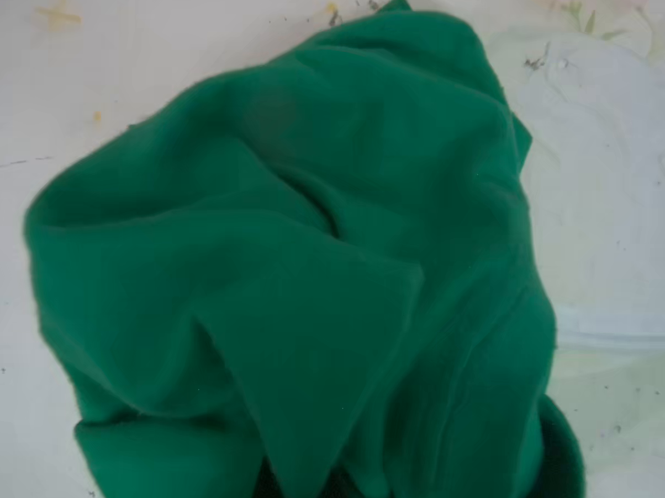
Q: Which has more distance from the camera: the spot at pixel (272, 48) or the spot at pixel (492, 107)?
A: The spot at pixel (272, 48).
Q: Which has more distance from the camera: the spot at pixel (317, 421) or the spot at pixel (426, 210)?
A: The spot at pixel (426, 210).
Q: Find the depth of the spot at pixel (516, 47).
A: 0.182 metres.
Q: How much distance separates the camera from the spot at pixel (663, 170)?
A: 0.185 metres.
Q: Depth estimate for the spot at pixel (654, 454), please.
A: 0.182 metres.
